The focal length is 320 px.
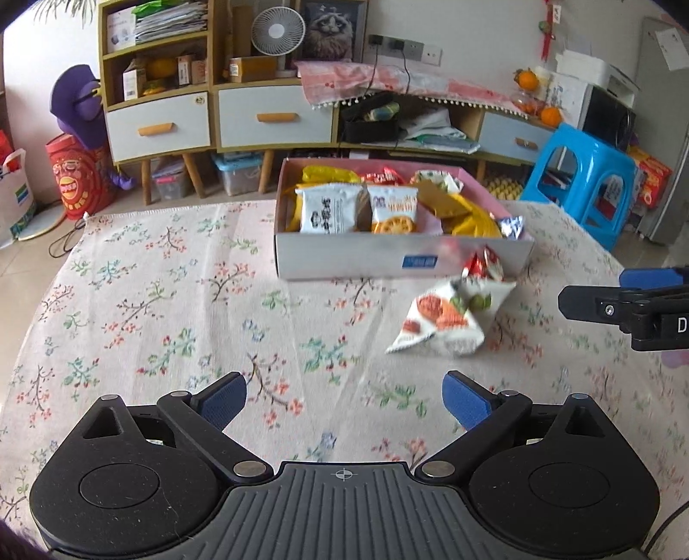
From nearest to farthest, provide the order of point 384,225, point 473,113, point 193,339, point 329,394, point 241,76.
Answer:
point 329,394 < point 193,339 < point 384,225 < point 241,76 < point 473,113

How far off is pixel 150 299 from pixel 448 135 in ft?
3.594

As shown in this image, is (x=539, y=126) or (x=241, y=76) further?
(x=539, y=126)

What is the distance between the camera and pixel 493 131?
1.006 meters

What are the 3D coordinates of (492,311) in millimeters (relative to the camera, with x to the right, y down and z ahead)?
(106, 10, 214)

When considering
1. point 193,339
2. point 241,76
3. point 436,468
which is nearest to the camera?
point 436,468

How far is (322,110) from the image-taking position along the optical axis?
886 mm

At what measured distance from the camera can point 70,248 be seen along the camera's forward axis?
775 millimetres

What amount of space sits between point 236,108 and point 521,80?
46.88 inches

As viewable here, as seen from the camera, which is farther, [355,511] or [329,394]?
[329,394]

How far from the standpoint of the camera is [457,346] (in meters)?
0.202

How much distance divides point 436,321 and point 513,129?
1.197m

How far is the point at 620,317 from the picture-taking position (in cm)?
11.3

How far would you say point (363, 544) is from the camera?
0.040 metres

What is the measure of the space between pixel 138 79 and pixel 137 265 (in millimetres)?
898

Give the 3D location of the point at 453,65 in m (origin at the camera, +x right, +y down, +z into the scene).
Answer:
(0.459, -0.980, 1.043)

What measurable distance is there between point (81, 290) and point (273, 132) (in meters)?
0.838

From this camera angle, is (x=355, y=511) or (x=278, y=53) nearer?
(x=355, y=511)

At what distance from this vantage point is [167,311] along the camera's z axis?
24.1 centimetres

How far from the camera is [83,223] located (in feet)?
2.935

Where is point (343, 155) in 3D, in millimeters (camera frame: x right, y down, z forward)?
(-4, -498, 1050)

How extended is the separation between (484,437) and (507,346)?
192 millimetres

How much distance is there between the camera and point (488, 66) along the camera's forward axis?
3.394ft
